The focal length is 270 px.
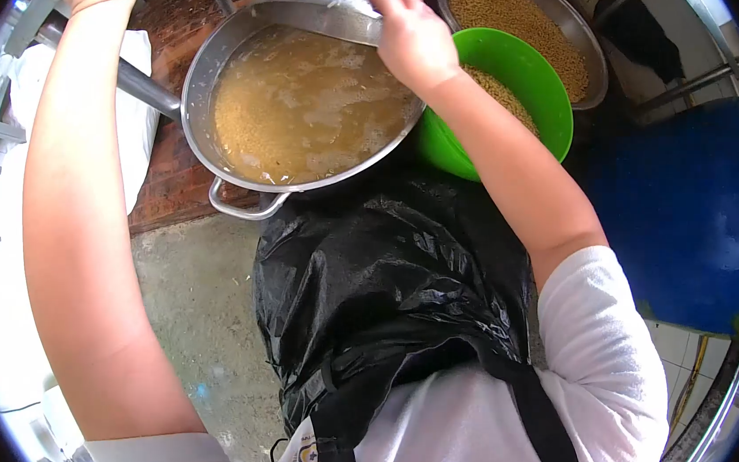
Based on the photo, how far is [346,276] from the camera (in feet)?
1.327

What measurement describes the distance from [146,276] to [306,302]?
88.5 centimetres

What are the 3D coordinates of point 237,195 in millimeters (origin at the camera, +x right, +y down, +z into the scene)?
(-367, -96, 686)

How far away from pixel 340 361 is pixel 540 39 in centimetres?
106.3

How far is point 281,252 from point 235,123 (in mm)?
266

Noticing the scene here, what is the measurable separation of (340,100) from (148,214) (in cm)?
73.3

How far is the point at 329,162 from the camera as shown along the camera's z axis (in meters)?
0.419

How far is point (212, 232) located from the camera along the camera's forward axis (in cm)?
80.3

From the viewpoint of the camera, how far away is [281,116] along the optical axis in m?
0.427

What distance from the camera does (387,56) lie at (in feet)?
0.883

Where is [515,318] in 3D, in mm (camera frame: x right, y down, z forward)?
(258, 157, 417)

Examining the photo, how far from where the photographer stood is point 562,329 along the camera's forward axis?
0.636ft

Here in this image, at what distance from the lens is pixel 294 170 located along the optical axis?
0.425 metres

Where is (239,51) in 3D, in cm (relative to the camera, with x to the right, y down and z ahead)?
(-26.6, -36.3, 41.7)

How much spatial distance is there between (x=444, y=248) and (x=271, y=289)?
1.053 ft

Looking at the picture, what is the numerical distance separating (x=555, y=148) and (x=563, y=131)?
41mm

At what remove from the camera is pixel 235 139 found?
450mm

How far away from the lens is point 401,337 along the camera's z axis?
1.166 feet
